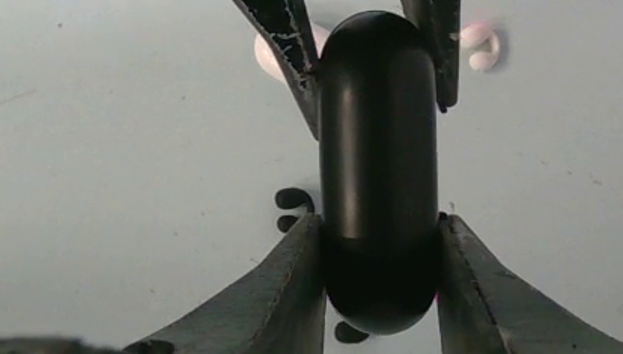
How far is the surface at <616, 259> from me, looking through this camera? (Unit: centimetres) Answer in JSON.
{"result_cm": 34.7}
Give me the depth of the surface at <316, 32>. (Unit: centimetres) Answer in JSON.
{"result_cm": 39.8}
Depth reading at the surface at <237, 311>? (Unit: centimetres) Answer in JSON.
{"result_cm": 9.2}
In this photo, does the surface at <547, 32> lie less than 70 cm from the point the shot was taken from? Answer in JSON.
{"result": true}
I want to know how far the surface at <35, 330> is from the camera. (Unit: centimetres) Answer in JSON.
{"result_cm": 40.5}
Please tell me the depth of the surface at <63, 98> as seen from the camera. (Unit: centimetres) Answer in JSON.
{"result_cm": 42.7}
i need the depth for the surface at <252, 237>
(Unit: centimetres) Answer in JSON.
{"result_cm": 38.9}
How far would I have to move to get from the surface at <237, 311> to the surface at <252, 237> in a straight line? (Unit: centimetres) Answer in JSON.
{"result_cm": 29.8}
